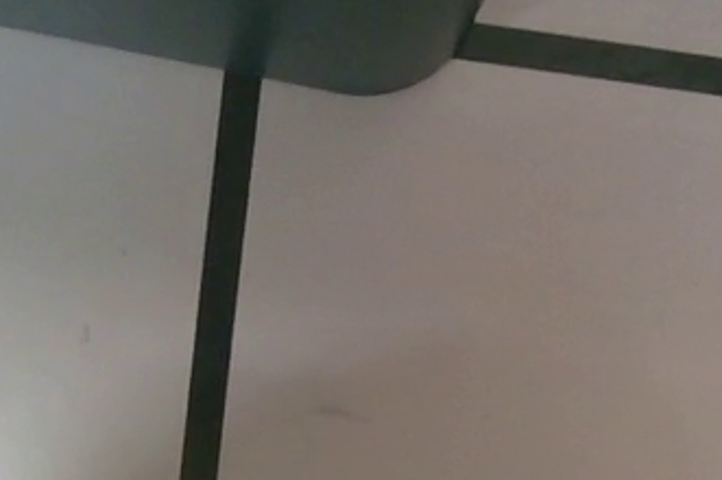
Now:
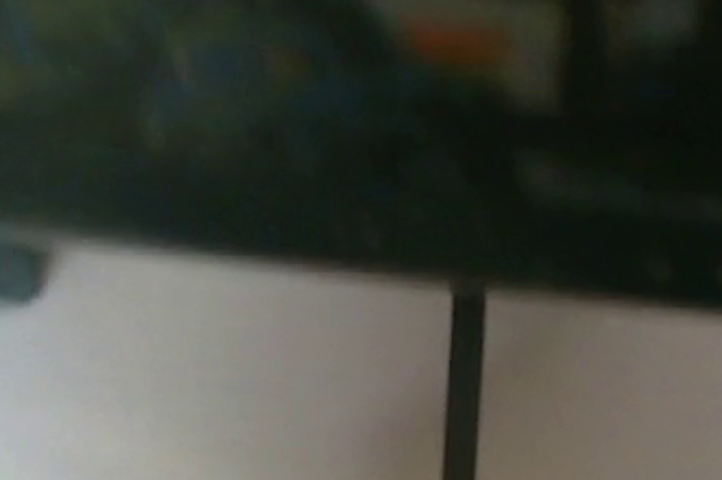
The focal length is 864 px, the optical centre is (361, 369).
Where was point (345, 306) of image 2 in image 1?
[101, 103]
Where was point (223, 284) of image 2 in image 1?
out of view
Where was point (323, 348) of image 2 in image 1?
[74, 148]
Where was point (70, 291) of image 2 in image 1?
out of view
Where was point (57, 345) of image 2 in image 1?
out of view
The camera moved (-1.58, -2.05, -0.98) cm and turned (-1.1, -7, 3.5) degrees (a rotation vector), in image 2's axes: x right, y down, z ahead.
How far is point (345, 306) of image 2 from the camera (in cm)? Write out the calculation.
Match in image 1: (101, 103)
Lens distortion: small
Without the rotation = (101, 103) rotated by (1.1, 7, -3.5) degrees = (196, 106)
Disparity in y = 106 − 306 = -200 px
Pixels from centre = 106 − 369 = -263 px
Depth = (focal length × move down − pixels from centre × move ahead) / disparity = (864 × (-2.05) − (-263) × (-0.98)) / (-200) = (-1771.2 − 257.74) / (-200) = -2028.94 / (-200) = 10.1 cm
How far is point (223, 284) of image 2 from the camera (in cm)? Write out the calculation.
Match in image 1: out of view, so can't triangulate
Depth ≈ 10.1 cm
